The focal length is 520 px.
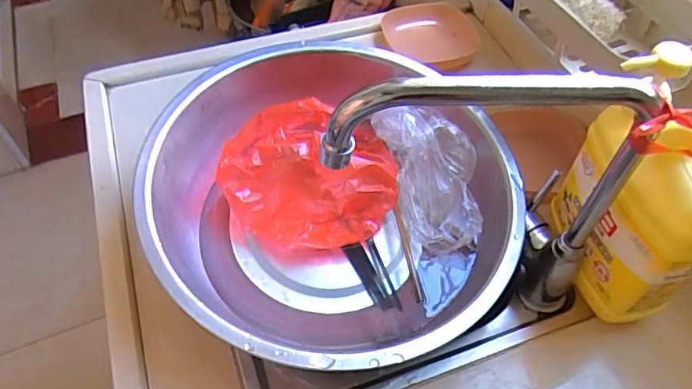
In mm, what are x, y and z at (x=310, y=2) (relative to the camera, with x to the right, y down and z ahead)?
(-78, -423, 1145)

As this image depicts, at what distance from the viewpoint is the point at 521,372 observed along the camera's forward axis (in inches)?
19.61

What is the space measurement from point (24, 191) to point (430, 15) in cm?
144.9

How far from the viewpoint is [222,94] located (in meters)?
0.599

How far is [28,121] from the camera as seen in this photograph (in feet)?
5.980

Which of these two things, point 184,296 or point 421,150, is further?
point 421,150

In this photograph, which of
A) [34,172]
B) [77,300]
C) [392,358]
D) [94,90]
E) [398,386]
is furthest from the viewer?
[34,172]

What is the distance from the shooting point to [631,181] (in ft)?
1.362

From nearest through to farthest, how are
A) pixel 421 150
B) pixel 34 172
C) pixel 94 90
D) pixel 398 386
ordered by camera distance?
pixel 398 386 < pixel 421 150 < pixel 94 90 < pixel 34 172

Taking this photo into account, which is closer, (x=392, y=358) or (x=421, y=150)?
(x=392, y=358)

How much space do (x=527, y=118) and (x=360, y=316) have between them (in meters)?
0.344

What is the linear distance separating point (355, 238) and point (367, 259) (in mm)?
30

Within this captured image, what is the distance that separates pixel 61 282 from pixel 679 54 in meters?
1.581

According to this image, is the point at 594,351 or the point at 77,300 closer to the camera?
the point at 594,351

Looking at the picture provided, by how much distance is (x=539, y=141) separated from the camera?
68.6 centimetres

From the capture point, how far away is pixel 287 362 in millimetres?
419

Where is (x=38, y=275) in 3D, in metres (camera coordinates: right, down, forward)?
(-0.889, 0.235, 1.512)

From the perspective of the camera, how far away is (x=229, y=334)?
1.392 ft

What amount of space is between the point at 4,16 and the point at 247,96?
2.178m

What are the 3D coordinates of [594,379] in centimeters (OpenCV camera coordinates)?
(23.9, 17.8, 49.6)

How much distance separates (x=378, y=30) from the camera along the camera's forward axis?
810 mm

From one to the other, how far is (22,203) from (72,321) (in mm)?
486

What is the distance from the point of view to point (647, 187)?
406 millimetres
